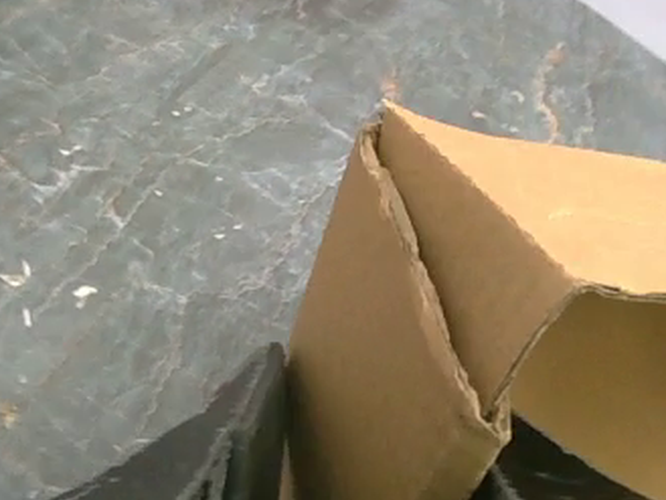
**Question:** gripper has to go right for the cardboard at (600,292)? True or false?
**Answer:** true

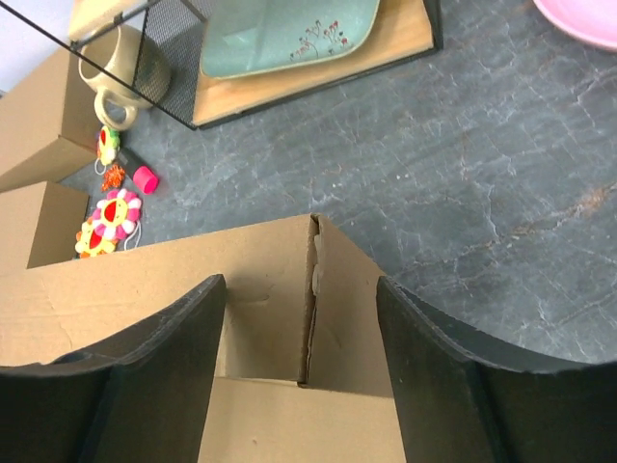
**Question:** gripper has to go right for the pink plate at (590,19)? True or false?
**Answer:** true

